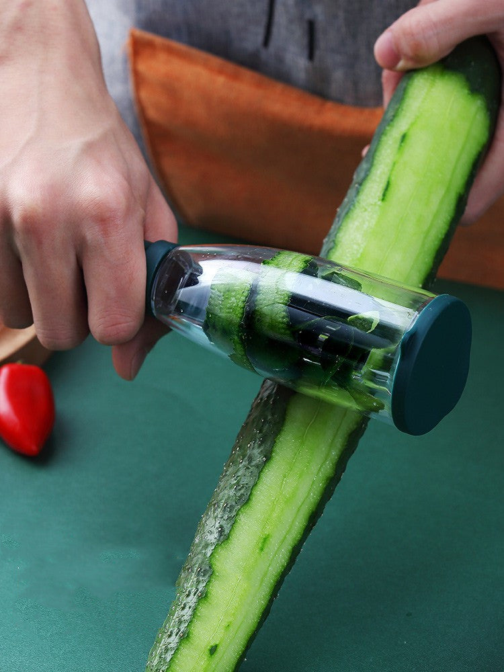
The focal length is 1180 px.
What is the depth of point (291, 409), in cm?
42.4
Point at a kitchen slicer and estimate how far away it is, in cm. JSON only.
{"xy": [317, 326], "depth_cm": 38.9}
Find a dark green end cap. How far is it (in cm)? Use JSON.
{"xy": [431, 365], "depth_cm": 37.9}
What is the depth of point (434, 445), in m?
0.528
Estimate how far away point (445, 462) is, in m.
0.519
